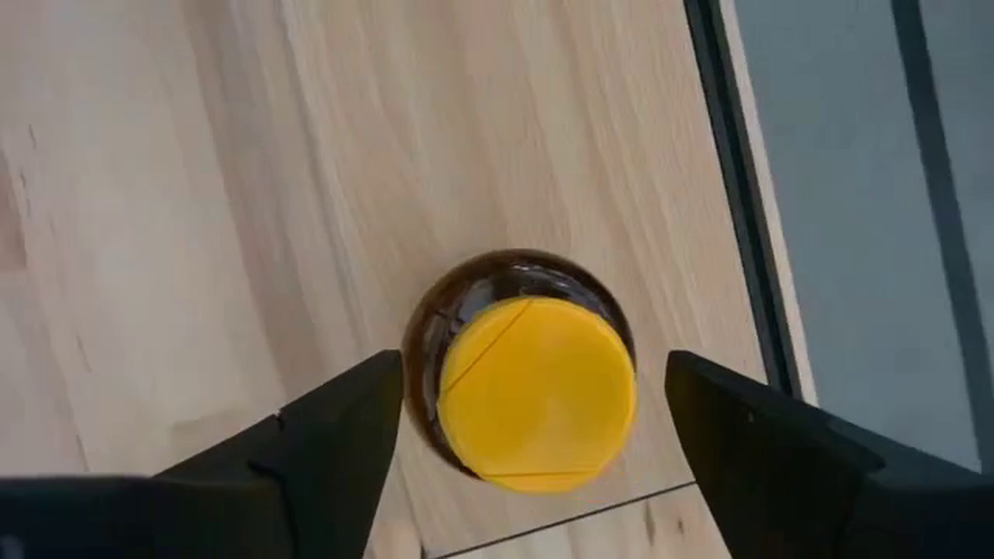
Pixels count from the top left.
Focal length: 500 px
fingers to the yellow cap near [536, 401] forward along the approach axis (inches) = 0.3
